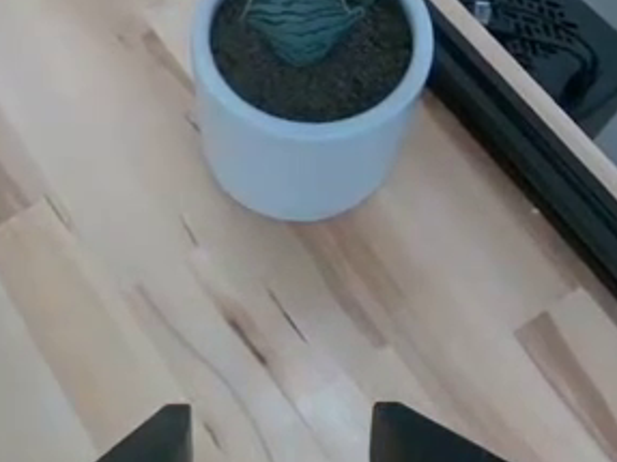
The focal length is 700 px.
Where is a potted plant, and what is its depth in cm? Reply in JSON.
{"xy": [310, 20], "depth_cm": 23.0}
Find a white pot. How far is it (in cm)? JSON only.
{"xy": [302, 170], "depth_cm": 28.3}
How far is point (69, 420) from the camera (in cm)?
30.5
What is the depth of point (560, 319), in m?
0.310
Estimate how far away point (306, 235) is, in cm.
32.8
